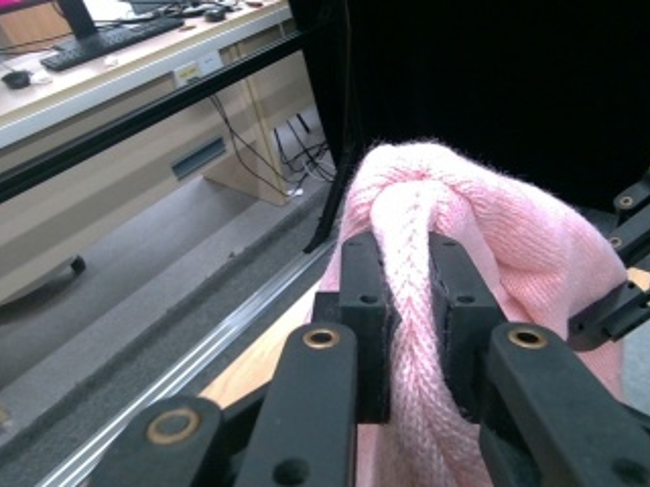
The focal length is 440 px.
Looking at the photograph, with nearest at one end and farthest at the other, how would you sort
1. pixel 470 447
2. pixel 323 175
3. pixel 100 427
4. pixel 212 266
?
pixel 470 447 < pixel 100 427 < pixel 212 266 < pixel 323 175

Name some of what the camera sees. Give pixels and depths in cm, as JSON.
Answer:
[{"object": "pink knit", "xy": [409, 274], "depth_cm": 9.1}]

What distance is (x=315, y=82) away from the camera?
1424 millimetres

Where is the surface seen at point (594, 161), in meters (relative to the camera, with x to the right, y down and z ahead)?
(0.826, -0.253, 1.295)

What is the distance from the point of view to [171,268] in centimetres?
168.8

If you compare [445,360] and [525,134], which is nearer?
[445,360]

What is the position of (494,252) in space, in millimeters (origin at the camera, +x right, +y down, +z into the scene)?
(55, 3, 139)

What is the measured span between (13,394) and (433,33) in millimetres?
1722

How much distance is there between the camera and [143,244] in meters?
1.847

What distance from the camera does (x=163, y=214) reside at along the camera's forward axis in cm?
200.0

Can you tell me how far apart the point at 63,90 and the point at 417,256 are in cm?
133.9

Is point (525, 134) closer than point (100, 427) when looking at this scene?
No

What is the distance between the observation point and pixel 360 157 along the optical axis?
1.595m

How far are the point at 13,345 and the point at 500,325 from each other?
185.4 centimetres

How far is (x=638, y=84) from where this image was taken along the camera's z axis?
108.6 centimetres

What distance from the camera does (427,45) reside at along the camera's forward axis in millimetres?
1451

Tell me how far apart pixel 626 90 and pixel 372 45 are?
0.767m

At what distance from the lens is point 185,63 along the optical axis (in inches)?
53.09
